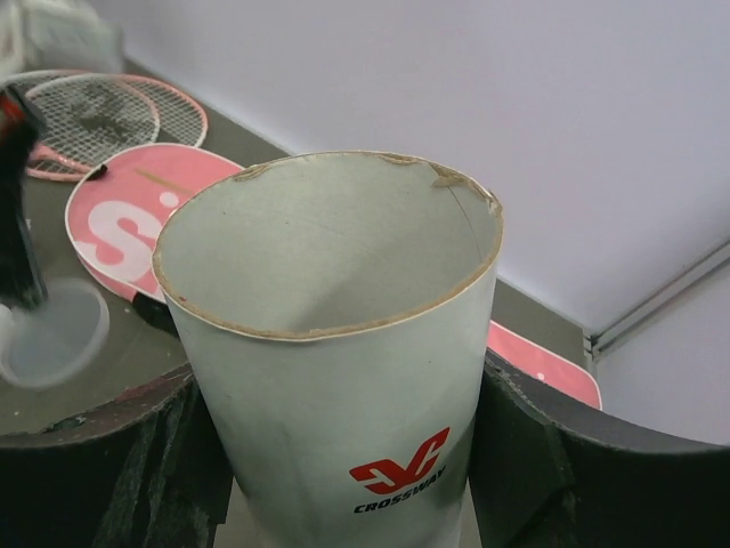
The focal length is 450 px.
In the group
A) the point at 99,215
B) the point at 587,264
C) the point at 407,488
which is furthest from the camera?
the point at 587,264

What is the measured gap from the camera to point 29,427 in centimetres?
34.5

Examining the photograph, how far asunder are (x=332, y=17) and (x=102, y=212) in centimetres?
40.4

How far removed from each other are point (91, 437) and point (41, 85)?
696 millimetres

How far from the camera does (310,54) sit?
0.657 metres

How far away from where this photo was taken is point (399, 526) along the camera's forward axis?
97 millimetres

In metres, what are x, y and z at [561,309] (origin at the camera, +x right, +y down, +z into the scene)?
(0.341, 0.056, 0.772)

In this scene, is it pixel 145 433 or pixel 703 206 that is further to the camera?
pixel 703 206

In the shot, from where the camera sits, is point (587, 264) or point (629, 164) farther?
point (587, 264)

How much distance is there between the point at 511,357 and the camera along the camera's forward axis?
0.602m

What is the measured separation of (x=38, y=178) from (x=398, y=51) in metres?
0.475

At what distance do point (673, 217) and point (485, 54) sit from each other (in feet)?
1.153

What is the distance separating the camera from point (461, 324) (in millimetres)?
78

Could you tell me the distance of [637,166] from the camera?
0.604 m

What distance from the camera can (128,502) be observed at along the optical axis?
0.070 m

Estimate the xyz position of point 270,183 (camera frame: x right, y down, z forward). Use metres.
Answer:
(-0.022, -0.023, 0.106)

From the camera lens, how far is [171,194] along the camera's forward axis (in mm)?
519

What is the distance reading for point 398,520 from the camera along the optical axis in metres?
0.095

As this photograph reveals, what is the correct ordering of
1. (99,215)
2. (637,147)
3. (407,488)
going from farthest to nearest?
(637,147), (99,215), (407,488)

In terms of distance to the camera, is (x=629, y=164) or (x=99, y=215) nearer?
(x=99, y=215)

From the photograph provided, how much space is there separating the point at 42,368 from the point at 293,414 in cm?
24.1

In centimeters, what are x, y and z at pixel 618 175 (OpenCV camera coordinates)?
(35.5, -14.3, 61.8)

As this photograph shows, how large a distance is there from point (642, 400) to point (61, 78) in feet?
3.008
